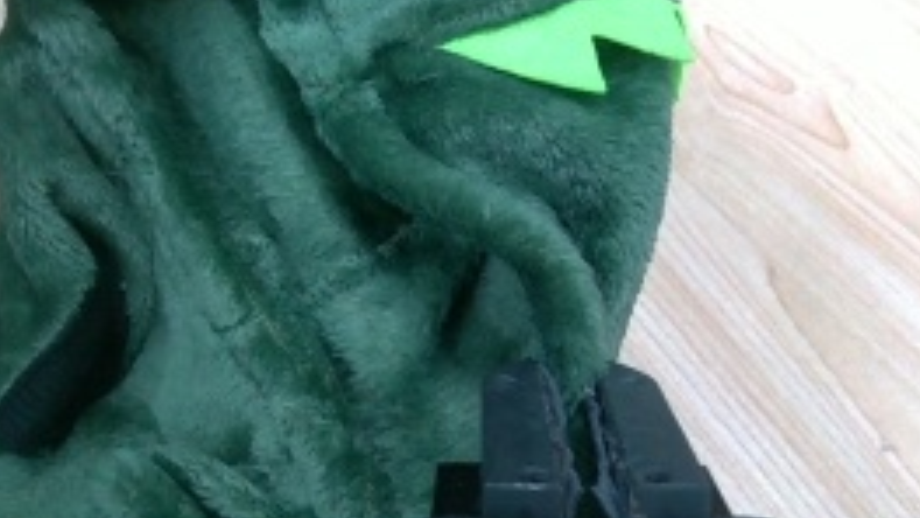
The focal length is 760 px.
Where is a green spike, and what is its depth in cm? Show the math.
Pixel: (540, 50)
Opposite edges: (554, 7), (581, 90)
Size in the image = √((581 − 554)² + (90 − 7)²) = 87 px
Actual size ≈ 1.1 cm
Depth = focal length × actual size ÷ size in the image = 760 × 1.1 ÷ 87 = 9.6 cm
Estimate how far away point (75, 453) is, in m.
0.139
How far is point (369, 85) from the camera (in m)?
0.102
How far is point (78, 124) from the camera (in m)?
0.119
